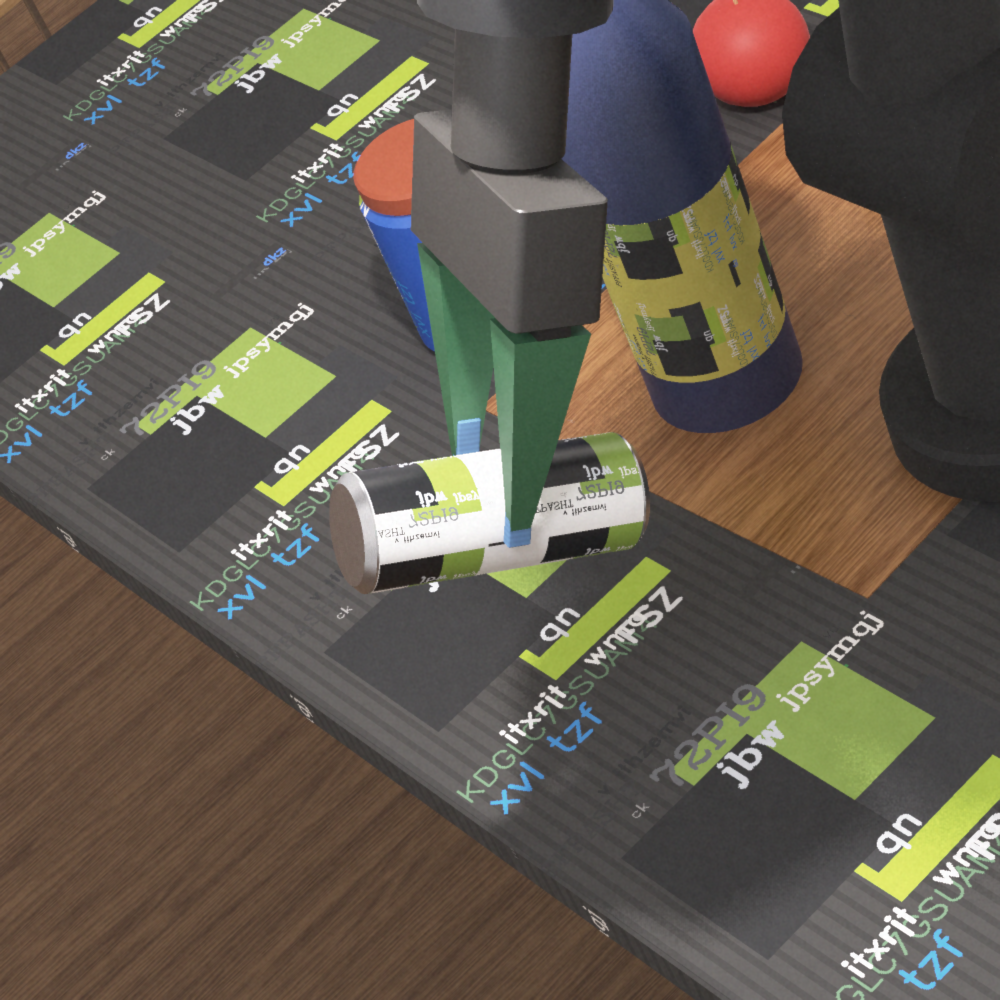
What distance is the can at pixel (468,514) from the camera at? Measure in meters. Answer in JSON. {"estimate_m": 1.13}
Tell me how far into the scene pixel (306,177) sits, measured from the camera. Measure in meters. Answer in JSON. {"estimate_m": 1.76}
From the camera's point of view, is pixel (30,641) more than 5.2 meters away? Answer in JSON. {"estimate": false}
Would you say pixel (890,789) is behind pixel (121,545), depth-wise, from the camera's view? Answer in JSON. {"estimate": false}
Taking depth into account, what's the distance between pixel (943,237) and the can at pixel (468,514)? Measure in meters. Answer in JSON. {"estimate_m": 0.28}
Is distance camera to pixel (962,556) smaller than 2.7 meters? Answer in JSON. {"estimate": true}
